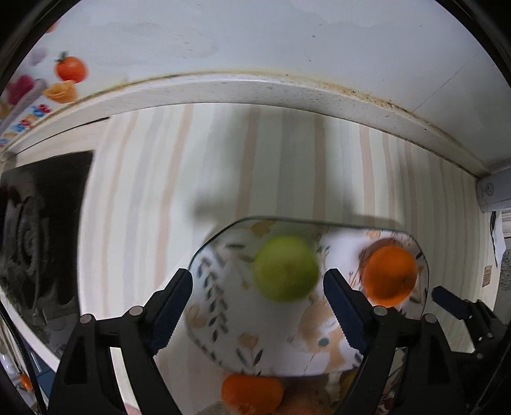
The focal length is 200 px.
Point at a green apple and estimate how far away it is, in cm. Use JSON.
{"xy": [286, 270], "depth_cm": 12.5}
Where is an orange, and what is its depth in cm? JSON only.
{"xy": [389, 274], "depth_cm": 14.0}
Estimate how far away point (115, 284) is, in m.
0.181
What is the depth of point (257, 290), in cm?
17.9
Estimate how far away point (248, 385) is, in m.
0.135
